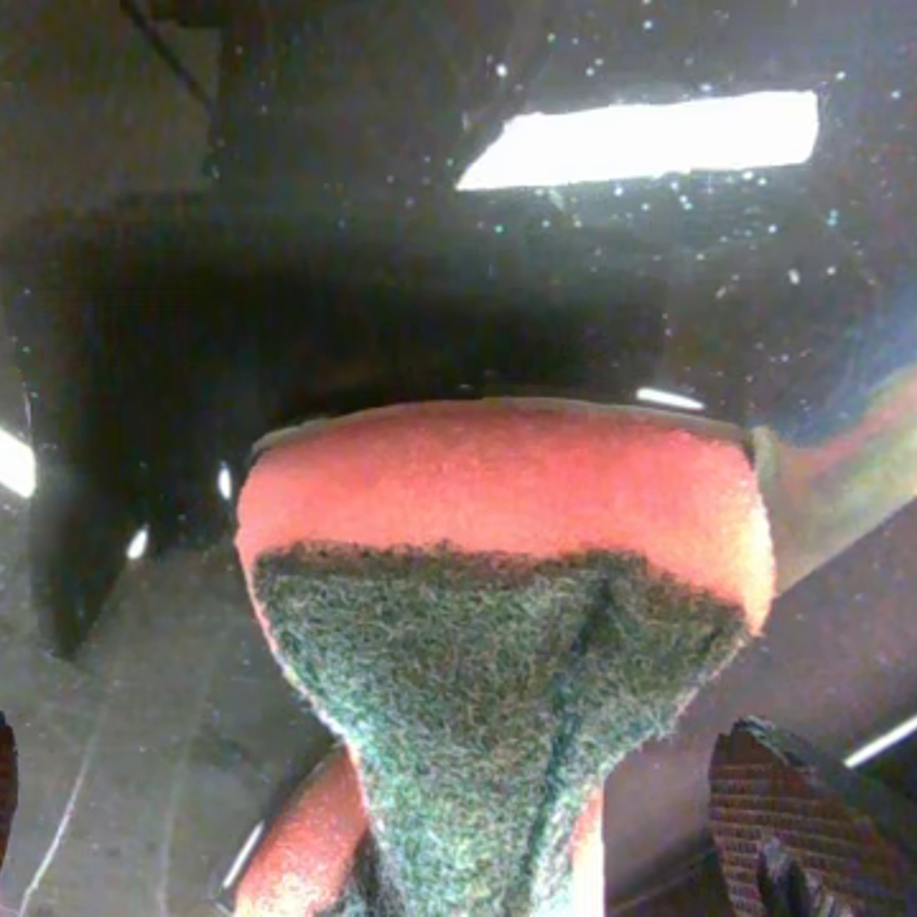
Fingertips: closer than 9 cm to the sponge at (508,548)?
a: Yes
b: No
a: Yes
